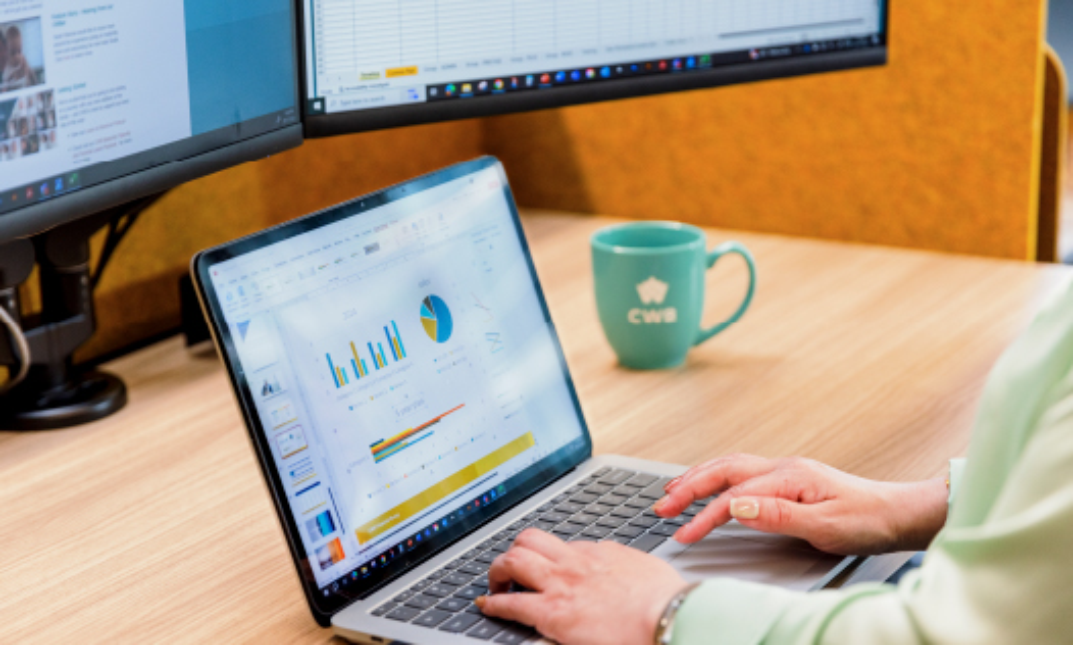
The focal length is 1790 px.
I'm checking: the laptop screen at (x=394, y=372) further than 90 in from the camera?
No.
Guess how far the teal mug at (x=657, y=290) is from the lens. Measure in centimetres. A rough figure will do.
Approx. 123 cm.
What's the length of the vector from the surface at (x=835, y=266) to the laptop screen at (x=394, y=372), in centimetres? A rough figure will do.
Approx. 59 cm.
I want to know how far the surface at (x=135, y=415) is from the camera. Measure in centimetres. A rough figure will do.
Approx. 118 cm.
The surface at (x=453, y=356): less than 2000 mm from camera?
Yes.
